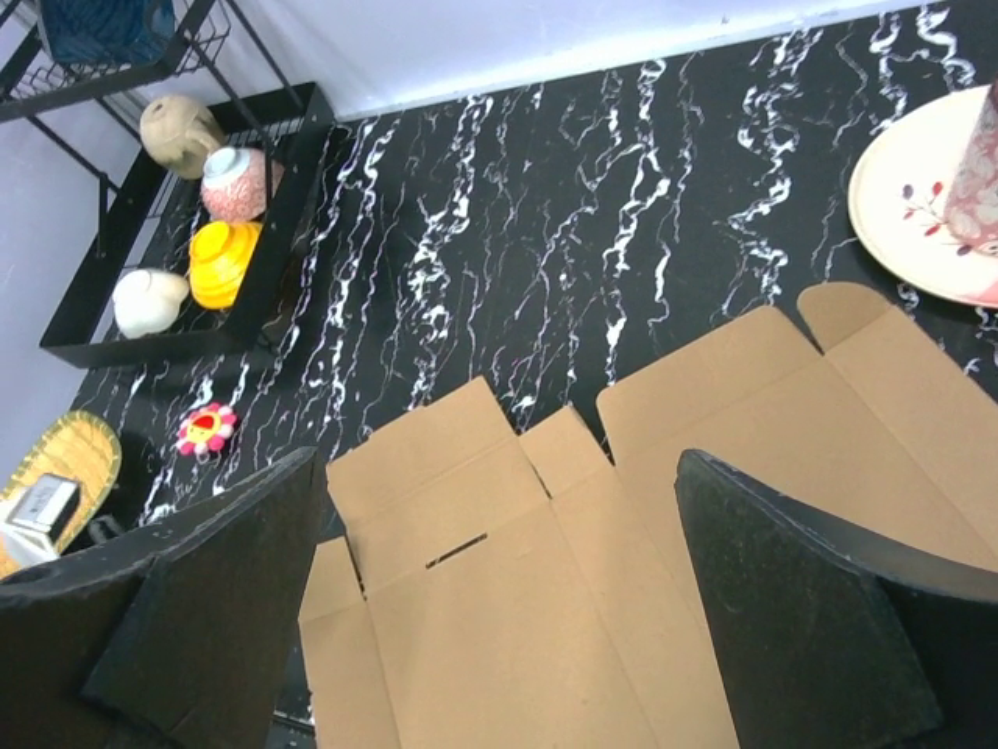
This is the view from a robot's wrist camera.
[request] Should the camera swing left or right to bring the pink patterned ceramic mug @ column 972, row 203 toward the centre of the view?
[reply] right
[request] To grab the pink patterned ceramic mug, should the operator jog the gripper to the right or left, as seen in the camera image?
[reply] right
